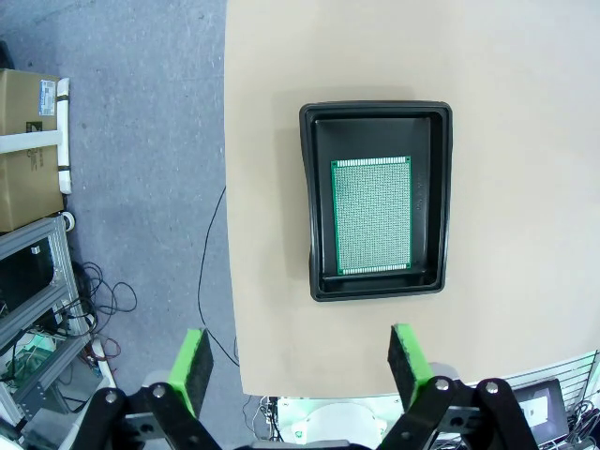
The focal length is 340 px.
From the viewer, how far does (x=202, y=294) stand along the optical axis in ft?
4.43

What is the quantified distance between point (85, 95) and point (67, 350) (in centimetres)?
107.3

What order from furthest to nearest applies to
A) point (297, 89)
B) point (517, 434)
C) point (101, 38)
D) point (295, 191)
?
point (101, 38) > point (295, 191) > point (297, 89) > point (517, 434)

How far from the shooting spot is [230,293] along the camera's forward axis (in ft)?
4.41

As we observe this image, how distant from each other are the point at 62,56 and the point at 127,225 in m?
0.81

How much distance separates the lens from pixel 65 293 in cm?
116.1

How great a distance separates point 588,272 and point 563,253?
2.94 inches

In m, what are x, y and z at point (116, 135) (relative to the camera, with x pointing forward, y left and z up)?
(1.157, 0.725, 0.370)

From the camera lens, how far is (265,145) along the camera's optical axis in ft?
1.04

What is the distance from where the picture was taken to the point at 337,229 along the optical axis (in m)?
0.34

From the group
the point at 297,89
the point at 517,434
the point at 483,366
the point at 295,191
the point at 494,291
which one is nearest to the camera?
the point at 517,434

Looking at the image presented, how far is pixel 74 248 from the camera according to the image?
51.13 inches

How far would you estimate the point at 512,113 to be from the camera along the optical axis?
303mm

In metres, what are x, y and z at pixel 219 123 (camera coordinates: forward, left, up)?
(1.154, 0.293, 0.383)

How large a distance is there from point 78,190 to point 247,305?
1263mm

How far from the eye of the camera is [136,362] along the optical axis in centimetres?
147.2

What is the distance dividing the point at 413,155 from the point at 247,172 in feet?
0.54

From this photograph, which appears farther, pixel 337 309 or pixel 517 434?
pixel 337 309

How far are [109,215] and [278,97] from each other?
122.8 centimetres

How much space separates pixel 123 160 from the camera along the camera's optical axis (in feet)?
3.90

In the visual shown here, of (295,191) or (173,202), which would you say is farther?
(173,202)

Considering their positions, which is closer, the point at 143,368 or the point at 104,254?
the point at 104,254

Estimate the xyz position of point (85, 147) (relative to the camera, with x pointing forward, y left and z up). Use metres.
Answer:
(1.169, 0.888, 0.338)
